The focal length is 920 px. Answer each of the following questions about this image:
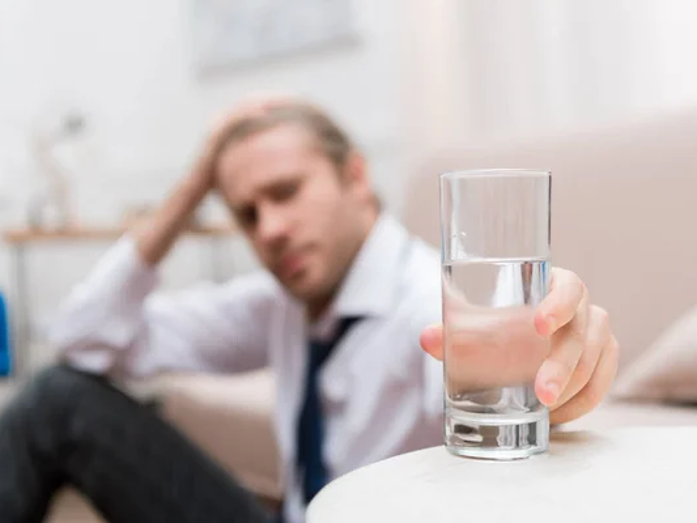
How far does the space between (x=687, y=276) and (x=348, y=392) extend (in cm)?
62

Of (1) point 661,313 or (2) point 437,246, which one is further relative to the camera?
(2) point 437,246

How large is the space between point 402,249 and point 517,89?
4.59ft

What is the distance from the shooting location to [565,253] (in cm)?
163

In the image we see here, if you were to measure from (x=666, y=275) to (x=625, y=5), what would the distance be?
1080 millimetres

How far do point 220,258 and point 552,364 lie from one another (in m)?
2.99

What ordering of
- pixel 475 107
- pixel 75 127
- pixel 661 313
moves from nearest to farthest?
pixel 661 313 < pixel 475 107 < pixel 75 127

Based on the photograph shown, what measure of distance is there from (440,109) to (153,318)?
1453mm

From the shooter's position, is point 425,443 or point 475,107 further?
point 475,107

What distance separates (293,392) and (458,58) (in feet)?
5.22

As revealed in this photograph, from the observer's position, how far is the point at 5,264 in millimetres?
3671

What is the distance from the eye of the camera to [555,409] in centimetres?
58

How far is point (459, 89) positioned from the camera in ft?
8.89

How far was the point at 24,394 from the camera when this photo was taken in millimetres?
1346

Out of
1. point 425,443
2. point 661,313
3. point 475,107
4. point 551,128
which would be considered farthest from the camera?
point 475,107

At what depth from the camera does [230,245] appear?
11.1 feet

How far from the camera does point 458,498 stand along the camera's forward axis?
1.46 ft

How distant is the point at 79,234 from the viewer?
116 inches

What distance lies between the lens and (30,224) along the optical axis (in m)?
3.13

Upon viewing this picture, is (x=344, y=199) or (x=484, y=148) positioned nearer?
(x=344, y=199)

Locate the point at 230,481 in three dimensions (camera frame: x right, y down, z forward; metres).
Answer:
(-0.17, 0.31, 1.30)

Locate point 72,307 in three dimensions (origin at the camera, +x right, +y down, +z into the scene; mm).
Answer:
(-450, 76, 1492)

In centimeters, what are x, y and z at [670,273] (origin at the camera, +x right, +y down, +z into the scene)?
(53, 2, 151)
